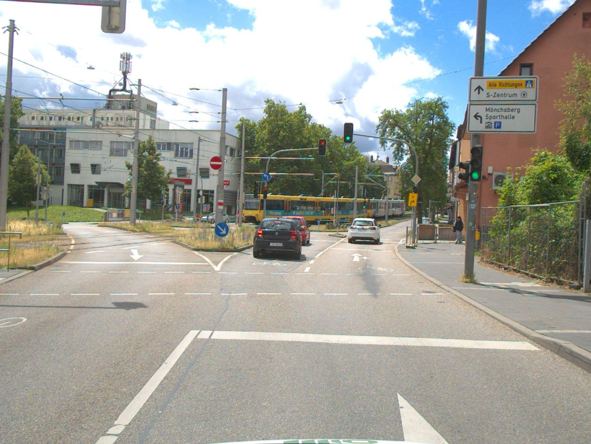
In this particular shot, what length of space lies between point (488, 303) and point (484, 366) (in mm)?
4909

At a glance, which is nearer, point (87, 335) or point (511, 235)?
point (87, 335)

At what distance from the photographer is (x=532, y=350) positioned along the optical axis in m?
7.29

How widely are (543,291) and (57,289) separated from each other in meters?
10.2

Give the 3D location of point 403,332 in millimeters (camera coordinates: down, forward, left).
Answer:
(1444, 8220, -1495)

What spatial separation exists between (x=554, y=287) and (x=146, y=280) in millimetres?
9430

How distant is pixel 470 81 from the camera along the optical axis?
48.3ft

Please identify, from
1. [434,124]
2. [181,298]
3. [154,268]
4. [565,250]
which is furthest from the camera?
[434,124]

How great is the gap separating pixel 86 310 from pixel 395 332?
481 centimetres

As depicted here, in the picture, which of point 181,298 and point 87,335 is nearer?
point 87,335

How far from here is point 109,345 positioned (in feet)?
22.8

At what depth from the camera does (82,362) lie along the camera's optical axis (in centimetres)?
621

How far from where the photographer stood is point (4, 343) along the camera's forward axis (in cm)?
700

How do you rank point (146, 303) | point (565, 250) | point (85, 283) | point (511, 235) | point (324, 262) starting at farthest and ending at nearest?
point (324, 262) → point (511, 235) → point (565, 250) → point (85, 283) → point (146, 303)

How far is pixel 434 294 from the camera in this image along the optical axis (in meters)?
12.4

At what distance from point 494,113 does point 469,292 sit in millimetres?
4467

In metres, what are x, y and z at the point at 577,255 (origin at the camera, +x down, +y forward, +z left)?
(0.74, 14.05, -6.65)

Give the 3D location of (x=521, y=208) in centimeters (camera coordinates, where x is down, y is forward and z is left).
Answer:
(-45, 2104, -799)

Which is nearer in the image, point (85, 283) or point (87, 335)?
point (87, 335)

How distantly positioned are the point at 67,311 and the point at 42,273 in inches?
218

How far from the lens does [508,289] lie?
43.4 ft

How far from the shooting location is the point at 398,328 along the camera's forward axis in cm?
844

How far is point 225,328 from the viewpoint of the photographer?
8.16 meters
